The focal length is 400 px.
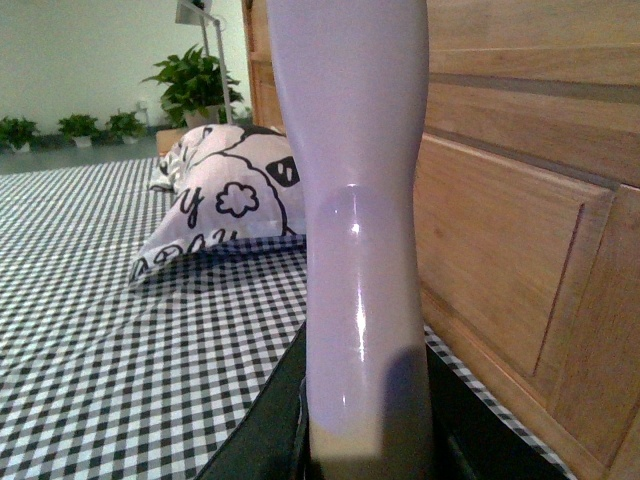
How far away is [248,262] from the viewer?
28.38 inches

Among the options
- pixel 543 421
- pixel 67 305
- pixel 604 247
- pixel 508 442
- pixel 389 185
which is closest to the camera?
pixel 508 442

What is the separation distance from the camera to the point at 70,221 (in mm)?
929

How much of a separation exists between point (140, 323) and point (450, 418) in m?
0.571

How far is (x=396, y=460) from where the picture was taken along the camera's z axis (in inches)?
2.58

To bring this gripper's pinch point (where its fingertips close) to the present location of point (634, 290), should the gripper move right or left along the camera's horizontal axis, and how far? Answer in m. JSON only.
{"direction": "right", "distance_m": 0.221}

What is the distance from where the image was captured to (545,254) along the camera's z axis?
14.10 inches

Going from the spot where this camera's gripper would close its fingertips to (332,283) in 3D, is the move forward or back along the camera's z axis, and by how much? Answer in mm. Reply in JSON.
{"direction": "back", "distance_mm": 24}

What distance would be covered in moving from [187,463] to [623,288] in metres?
0.400

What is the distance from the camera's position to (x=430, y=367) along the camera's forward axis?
79mm

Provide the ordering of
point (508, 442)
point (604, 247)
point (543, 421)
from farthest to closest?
point (543, 421) > point (604, 247) > point (508, 442)

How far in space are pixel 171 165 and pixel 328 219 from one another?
1063 mm

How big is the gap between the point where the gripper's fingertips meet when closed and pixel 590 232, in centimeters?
29.9

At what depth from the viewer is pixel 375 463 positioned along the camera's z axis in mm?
65

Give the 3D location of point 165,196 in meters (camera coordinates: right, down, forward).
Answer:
(-0.410, -0.129, 1.056)

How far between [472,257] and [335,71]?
1.346 ft

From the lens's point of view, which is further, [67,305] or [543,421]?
[67,305]

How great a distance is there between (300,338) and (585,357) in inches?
13.57

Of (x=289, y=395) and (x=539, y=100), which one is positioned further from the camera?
(x=539, y=100)

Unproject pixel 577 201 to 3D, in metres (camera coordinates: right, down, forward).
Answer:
(0.209, -0.035, 0.320)

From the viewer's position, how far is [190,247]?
0.643 meters

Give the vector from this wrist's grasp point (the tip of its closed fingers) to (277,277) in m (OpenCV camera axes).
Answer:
(-0.079, 0.032, 0.570)

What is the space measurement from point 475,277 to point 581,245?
144 mm

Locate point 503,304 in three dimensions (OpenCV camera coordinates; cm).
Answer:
(19.5, 6.3, 42.0)

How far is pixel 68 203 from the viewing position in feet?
3.404

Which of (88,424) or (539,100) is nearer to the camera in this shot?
(539,100)

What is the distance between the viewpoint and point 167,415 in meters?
0.423
